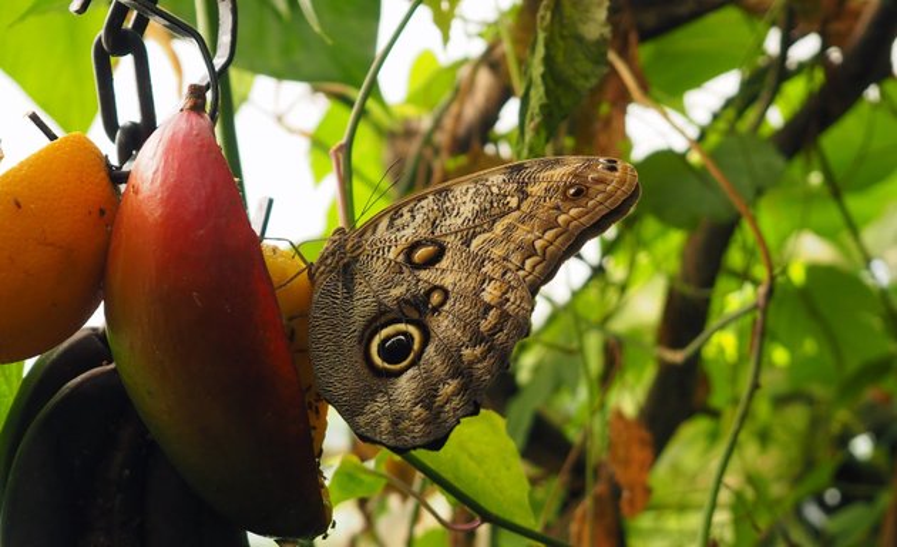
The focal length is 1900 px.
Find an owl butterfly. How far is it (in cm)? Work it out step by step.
Pixel: (449, 291)
Edges: (329, 402), (594, 157)
Size in pixels = √((594 - 329)² + (402 - 157)²) = 361 px
Real size ≈ 9.8 cm
Distance = focal length · real size / size in pixels = 1900 · 9.8 / 361 = 51.6 cm
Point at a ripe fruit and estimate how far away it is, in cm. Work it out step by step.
Pixel: (208, 335)
Edges: (153, 134), (264, 532)
Size in pixels = √((264 - 153)² + (532 - 134)²) = 413 px
Real size ≈ 10.2 cm
Distance = focal length · real size / size in pixels = 1900 · 10.2 / 413 = 46.9 cm
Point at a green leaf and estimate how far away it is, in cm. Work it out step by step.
Pixel: (698, 187)
Edges: (641, 200), (782, 158)
Size in pixels = √((782 - 641)² + (200 - 158)²) = 147 px
Real size ≈ 6.2 cm
Distance = focal length · real size / size in pixels = 1900 · 6.2 / 147 = 80.1 cm
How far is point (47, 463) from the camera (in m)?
0.504
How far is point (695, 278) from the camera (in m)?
0.870
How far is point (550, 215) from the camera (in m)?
0.523
